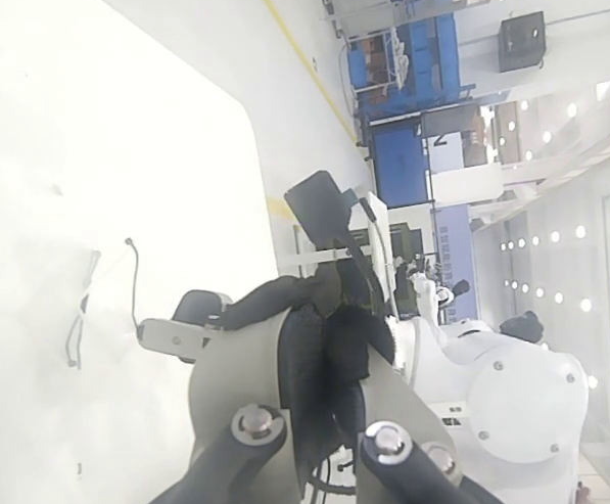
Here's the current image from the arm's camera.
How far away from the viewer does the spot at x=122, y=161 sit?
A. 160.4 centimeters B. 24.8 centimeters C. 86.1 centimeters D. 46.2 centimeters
D
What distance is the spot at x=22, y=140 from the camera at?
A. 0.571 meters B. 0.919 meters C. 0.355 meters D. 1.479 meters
C
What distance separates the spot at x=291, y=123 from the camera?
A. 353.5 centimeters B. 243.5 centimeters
A
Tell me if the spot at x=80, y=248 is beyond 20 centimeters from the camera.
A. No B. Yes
B
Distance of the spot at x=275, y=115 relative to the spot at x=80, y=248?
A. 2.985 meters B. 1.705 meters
A
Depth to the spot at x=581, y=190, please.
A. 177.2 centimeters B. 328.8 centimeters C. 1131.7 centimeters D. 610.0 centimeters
D
